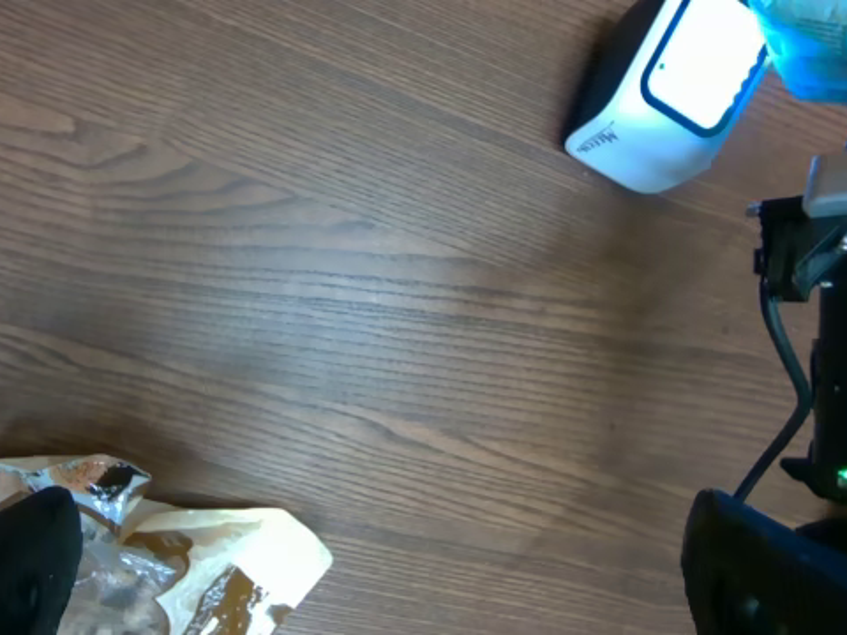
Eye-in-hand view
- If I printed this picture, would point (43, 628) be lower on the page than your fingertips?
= yes
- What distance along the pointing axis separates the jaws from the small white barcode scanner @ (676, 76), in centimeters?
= 32.8
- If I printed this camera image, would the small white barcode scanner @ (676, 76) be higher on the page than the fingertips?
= yes
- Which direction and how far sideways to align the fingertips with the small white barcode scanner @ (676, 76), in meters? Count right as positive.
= +0.193
